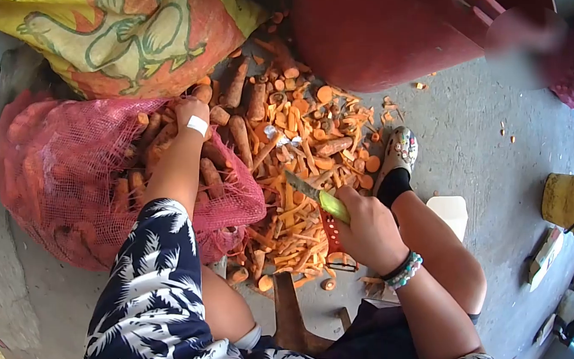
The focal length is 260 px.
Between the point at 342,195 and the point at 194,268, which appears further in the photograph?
the point at 342,195

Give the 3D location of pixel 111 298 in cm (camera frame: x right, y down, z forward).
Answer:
(-13.0, 9.6, 15.2)

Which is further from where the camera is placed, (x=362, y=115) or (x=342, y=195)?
(x=362, y=115)

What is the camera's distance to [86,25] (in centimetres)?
30.0

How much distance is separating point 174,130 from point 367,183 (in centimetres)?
50.5

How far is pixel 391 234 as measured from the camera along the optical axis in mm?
281

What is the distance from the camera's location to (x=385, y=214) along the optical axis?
29.5cm

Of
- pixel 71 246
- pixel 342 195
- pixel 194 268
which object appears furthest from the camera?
pixel 71 246

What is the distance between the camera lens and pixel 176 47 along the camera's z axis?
1.335ft

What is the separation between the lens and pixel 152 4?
344 millimetres

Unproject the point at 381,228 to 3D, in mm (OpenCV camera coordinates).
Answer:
(109, 56, 280)

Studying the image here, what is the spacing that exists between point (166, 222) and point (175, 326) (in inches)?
4.92

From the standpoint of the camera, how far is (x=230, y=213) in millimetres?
486

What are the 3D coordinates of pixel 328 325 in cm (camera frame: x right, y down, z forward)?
(15.9, 48.7, 76.8)

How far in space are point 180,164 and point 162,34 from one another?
0.811ft

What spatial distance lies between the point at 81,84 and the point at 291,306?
2.290ft

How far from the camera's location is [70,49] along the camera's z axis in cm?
28.9

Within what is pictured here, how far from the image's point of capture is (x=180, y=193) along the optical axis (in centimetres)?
31.2

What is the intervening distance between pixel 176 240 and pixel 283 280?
0.506m

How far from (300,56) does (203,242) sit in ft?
1.713

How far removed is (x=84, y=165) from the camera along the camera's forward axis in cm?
38.6

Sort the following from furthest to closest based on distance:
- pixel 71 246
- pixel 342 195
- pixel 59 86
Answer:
pixel 59 86 > pixel 71 246 > pixel 342 195

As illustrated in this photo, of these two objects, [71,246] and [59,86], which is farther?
[59,86]
